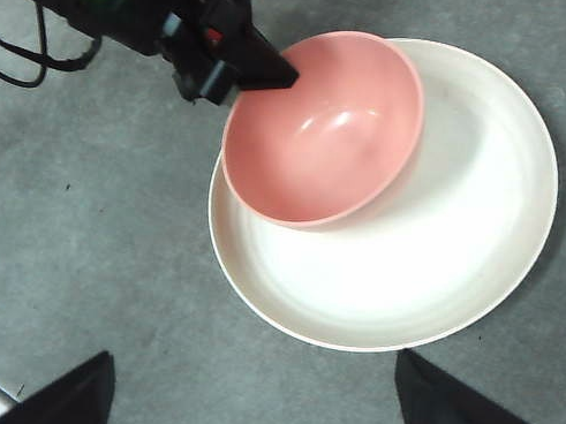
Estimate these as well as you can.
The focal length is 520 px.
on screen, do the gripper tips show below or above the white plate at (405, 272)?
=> The gripper tips appear below the white plate at (405, 272) in the picture.
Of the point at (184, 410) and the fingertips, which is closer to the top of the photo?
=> The fingertips are closer to the top edge than the point at (184, 410).
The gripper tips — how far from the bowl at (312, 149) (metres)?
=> Distance from the claw tips to the bowl at (312, 149) is estimated at 0.237 m.
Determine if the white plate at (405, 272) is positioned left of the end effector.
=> no
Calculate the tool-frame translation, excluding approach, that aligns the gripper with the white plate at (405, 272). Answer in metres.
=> To line the gripper up with the white plate at (405, 272) in its own frame, it should move 0.088 m right and 0.055 m down.
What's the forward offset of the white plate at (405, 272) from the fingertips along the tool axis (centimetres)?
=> For the fingertips to be even with the white plate at (405, 272), the arm must advance 17.5 cm.
